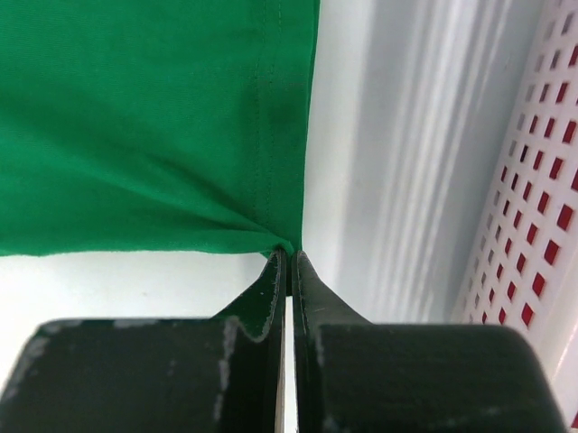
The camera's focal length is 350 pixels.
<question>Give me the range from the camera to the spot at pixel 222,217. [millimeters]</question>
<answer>177mm</answer>
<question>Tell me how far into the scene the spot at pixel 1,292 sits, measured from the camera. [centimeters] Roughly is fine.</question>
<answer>19cm</answer>
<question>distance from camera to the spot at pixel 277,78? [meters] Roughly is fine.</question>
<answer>0.16m</answer>
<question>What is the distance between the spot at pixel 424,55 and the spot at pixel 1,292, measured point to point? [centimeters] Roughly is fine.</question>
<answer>24cm</answer>
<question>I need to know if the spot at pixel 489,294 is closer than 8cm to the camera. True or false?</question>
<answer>false</answer>
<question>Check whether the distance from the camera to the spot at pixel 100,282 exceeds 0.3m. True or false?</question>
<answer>false</answer>
